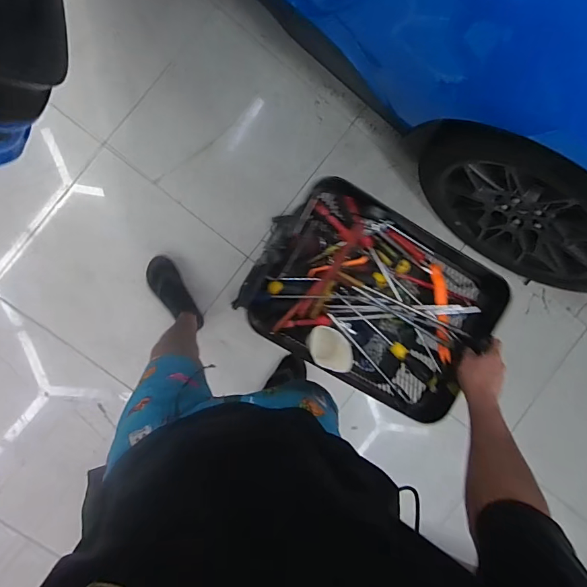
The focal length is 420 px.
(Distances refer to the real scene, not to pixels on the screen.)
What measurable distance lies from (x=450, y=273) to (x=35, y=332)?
1335 mm

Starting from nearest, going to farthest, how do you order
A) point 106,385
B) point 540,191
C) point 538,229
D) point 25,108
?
1. point 25,108
2. point 540,191
3. point 538,229
4. point 106,385

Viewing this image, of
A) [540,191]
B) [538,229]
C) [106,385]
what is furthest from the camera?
[106,385]

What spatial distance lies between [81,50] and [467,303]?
1447 millimetres

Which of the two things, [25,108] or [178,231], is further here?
[178,231]

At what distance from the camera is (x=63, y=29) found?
3.074ft

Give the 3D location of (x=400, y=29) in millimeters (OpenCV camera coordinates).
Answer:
(298, -731, 1169)

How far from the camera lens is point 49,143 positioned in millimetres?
1356

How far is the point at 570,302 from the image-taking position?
1.601 meters

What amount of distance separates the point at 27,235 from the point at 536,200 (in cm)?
155.9

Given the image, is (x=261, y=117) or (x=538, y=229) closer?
(x=538, y=229)

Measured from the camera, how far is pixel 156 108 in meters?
1.485

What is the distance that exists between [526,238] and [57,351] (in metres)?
1.579

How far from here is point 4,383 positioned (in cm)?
141.5

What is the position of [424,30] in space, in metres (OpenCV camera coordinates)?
(0.363, -0.729, 1.170)

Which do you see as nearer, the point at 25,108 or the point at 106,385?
the point at 25,108

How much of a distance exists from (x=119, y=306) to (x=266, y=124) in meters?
0.832

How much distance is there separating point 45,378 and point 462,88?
165.9 cm

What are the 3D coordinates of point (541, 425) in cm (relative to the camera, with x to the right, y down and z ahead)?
(109.5, 58.4, 186.0)

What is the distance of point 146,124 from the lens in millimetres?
1471

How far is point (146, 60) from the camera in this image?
1.470 metres

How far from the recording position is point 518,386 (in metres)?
1.816

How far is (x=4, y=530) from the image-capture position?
1356 millimetres
